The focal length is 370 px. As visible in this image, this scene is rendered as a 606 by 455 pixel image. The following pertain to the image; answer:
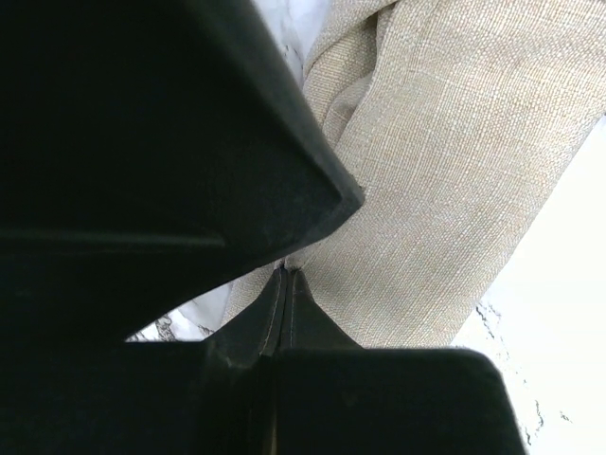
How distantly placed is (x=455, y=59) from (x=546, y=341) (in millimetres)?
128

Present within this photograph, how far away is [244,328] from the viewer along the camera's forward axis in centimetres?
8.7

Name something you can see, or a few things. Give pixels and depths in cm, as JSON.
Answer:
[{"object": "cloth", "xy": [444, 161], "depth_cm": 13.5}]

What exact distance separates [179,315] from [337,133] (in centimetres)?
10.7

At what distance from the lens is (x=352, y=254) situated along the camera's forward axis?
5.85 inches

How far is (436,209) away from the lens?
0.459ft

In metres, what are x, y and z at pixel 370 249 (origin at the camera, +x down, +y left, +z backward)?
(0.007, -0.026, -0.147)

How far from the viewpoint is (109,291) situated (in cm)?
5.4

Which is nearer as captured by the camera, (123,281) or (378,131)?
(123,281)

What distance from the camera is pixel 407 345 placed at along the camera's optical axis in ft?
0.529

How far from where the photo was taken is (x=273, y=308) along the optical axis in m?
0.101

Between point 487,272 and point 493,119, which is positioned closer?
point 493,119

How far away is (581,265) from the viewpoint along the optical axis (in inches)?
5.92

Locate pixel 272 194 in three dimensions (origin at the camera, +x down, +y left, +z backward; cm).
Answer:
(-0.6, 0.5, -6.1)

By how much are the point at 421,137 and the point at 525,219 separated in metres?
0.053

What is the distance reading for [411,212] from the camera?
0.141 m

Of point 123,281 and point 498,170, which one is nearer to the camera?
point 123,281
